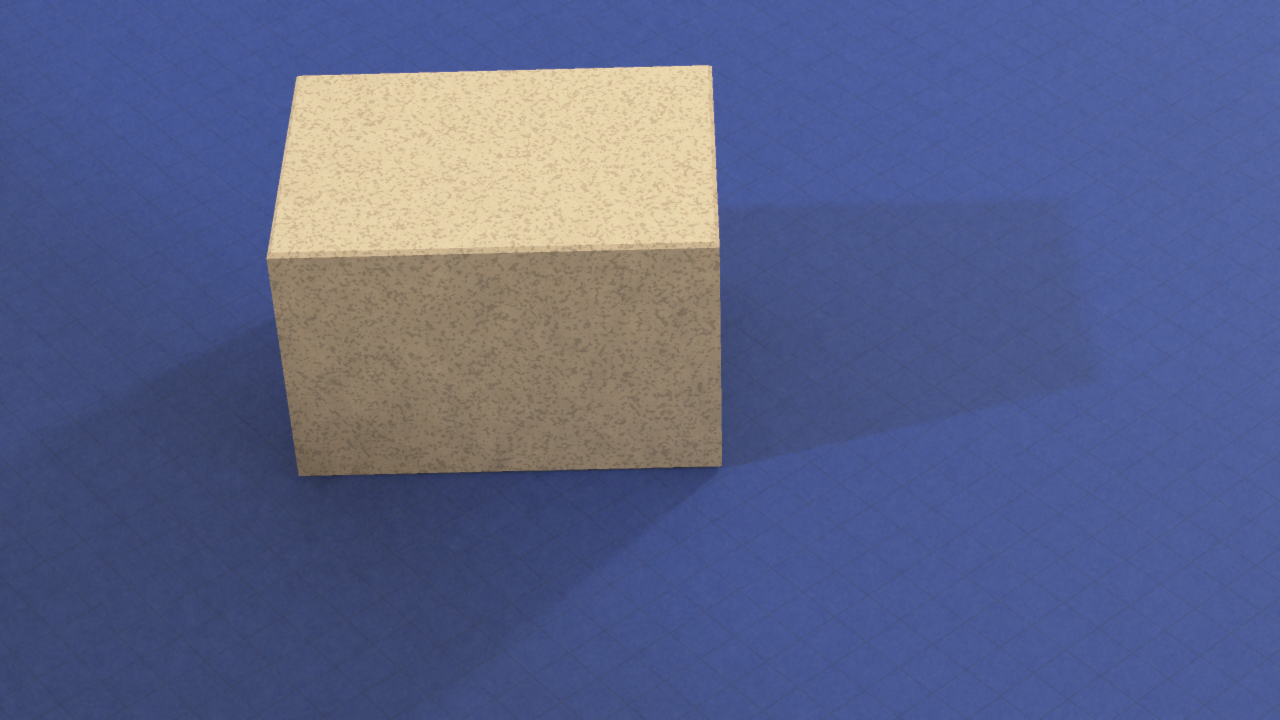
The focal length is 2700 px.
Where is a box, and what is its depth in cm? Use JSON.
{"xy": [500, 271], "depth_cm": 50.2}
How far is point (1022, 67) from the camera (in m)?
0.64
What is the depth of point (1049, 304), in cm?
57.1
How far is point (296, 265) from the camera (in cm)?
50.1
